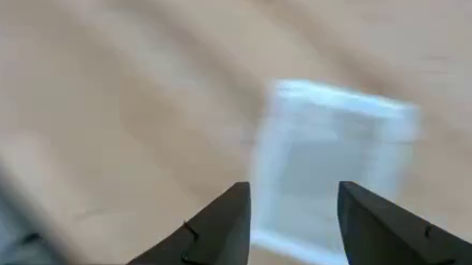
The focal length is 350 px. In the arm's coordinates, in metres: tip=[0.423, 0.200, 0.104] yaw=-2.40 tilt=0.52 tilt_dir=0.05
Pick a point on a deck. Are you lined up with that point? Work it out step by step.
Deck: pixel (328, 159)
Where the gripper would land: (345, 165)
Error right in the image ≈ -0.009 m
Error up in the image ≈ 0.003 m
Image right, in the arm's axes = (cos(yaw), sin(yaw)) = (cos(-2.40), sin(-2.40)) = (-0.737, -0.675)
Image up, in the arm's axes = (-sin(yaw), cos(yaw)) = (0.675, -0.737)
Move = error right × image right + error up × image up = -0.009 × (-0.737, -0.675) + 0.003 × (0.675, -0.737) = (0.009, 0.004) m
Target = tip + move = (0.423, 0.200) + (0.009, 0.004) = (0.432, 0.204) m
Length of the move = √(0.009² + 0.004²) = 0.010 m
Lined up (within 0.02 m)? 0.010 < 0.02, so yes
